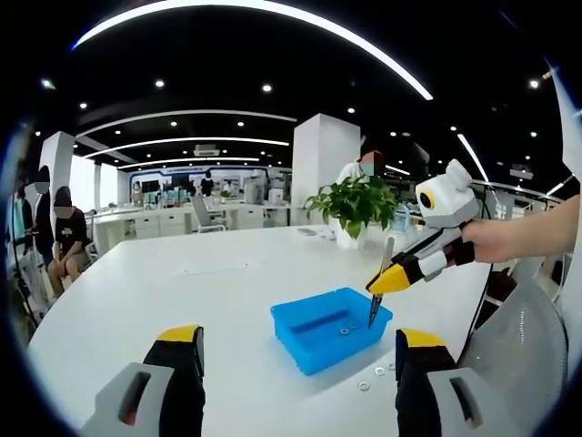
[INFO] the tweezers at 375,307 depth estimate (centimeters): 22
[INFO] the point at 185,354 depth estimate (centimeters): 7
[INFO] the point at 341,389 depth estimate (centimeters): 19
